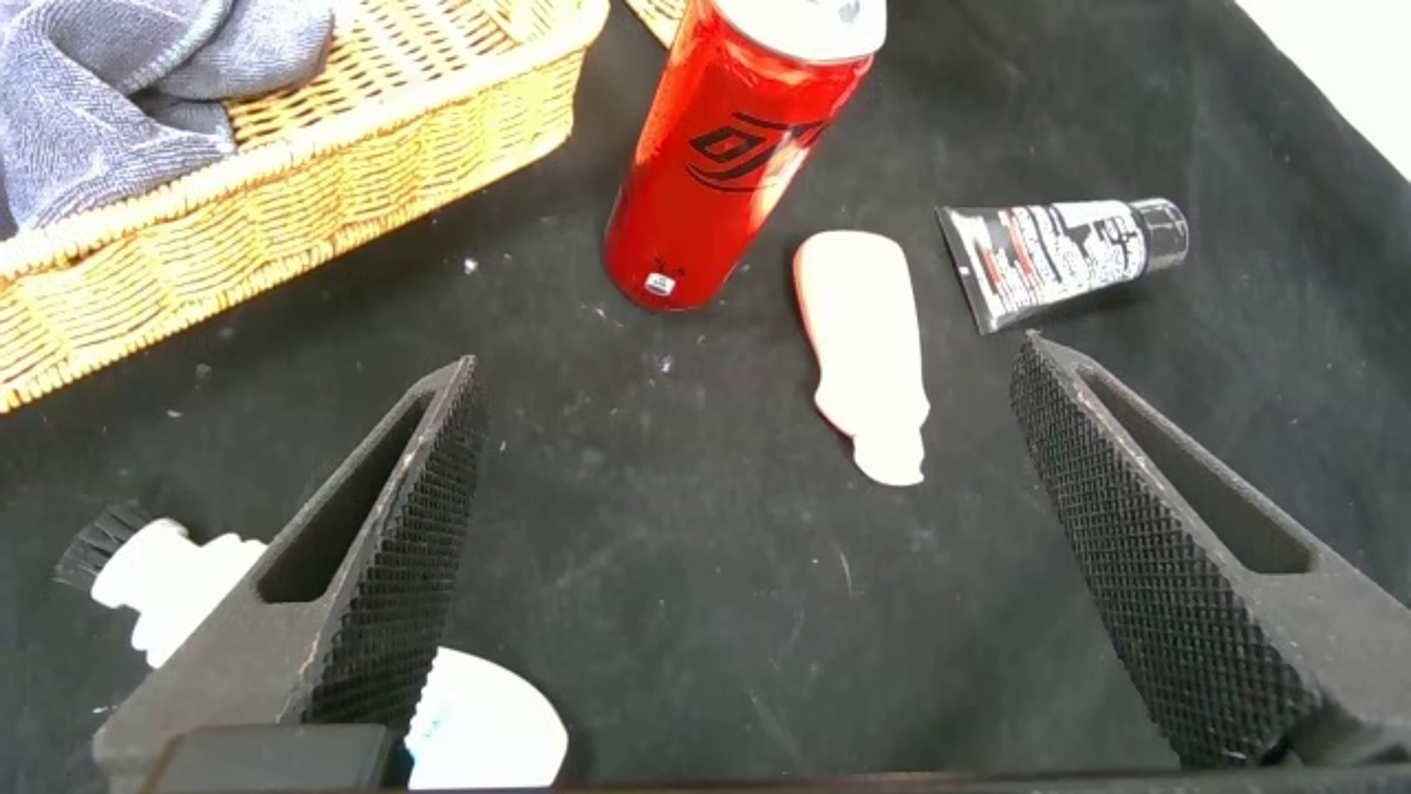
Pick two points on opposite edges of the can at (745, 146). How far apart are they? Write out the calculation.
Physical size ≈ 5.3 cm
Edge pixels: (648, 110), (799, 167)
Size in pixels = √((799 − 648)² + (167 − 110)²) = 161 px
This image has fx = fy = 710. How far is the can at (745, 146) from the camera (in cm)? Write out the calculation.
Depth = focal length × physical size ÷ size in pixels = 710 × 5.3 ÷ 161 = 23.4 cm
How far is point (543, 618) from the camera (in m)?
0.25
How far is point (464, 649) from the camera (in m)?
0.24
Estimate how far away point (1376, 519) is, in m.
0.41
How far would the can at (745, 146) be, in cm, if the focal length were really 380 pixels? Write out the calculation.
Depth = focal length × physical size ÷ size in pixels = 380 × 5.3 ÷ 161 = 12.5 cm
